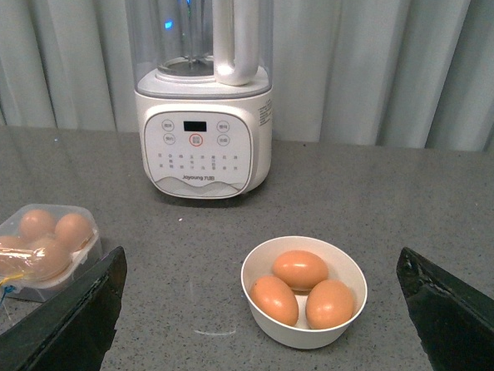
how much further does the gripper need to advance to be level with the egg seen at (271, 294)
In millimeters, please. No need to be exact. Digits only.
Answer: 140
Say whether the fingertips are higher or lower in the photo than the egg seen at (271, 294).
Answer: higher
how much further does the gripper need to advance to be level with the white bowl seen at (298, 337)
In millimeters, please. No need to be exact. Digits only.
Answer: 103
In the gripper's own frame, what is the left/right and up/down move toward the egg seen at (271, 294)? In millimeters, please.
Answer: right: 32 and down: 177
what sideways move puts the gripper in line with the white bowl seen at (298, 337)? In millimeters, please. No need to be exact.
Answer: right: 52
